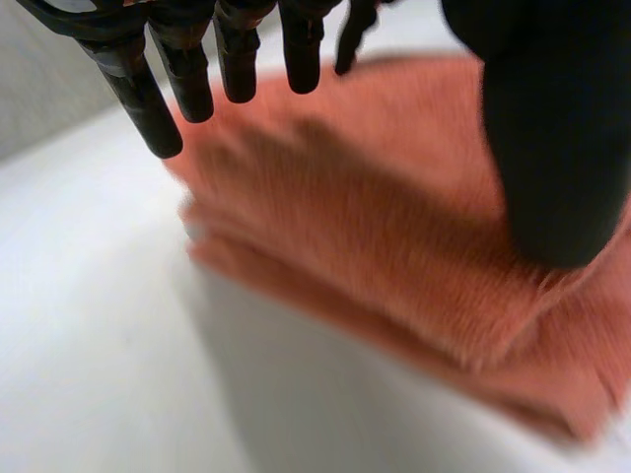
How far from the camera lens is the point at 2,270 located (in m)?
0.284

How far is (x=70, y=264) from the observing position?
0.263 meters

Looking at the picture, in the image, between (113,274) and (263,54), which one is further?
(263,54)

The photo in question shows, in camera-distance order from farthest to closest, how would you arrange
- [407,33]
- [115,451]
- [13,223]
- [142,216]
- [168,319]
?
[407,33], [13,223], [142,216], [168,319], [115,451]

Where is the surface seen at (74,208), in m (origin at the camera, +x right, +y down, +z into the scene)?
(-0.209, -0.027, 0.332)

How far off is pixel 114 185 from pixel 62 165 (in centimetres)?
15.5

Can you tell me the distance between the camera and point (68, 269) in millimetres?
258

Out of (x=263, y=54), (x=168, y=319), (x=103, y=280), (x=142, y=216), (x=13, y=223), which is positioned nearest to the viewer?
(x=168, y=319)

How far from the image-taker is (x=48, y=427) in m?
0.166

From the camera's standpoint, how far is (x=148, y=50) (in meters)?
0.592

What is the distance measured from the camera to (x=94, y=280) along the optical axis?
0.240 metres

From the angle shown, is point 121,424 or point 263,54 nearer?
point 121,424

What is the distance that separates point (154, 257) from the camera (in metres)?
0.240

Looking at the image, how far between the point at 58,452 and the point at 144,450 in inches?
1.55

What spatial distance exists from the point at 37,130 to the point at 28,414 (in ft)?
1.740

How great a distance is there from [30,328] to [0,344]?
0.056 feet

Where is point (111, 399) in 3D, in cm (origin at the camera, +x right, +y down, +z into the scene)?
(-9.0, 7.0, 16.8)

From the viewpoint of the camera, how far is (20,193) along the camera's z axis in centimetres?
41.2

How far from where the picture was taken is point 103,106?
1.943 feet

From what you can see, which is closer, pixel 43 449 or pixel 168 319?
pixel 43 449

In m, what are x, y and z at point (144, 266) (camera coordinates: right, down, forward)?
(-0.105, 0.016, 0.235)

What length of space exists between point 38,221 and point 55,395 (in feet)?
0.711

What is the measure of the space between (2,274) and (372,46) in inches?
15.57
